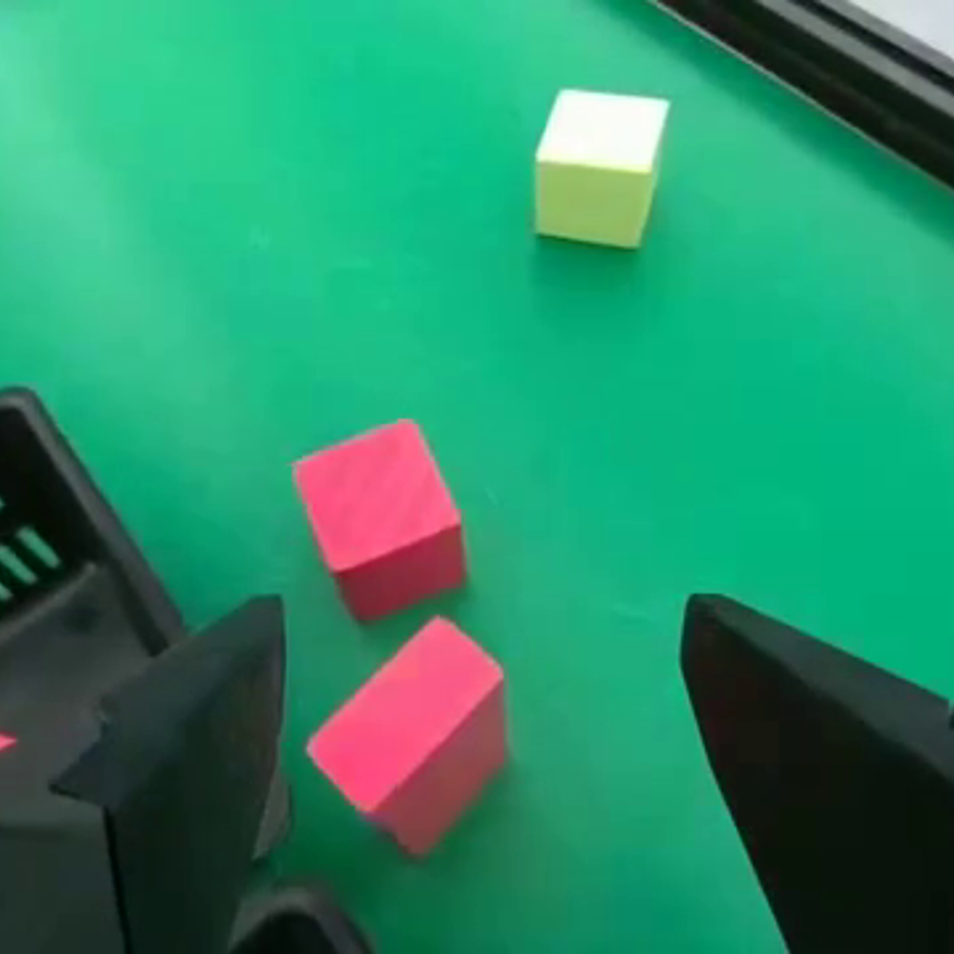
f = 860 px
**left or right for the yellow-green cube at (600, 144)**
right

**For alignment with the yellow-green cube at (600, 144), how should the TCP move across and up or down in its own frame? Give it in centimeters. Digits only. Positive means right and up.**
[4.1, 6.1]

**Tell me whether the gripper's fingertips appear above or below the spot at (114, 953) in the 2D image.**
above

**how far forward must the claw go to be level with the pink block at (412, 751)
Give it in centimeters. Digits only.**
1.0

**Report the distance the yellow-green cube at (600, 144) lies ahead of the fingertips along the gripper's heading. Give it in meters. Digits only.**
0.148

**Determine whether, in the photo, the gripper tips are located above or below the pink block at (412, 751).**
above

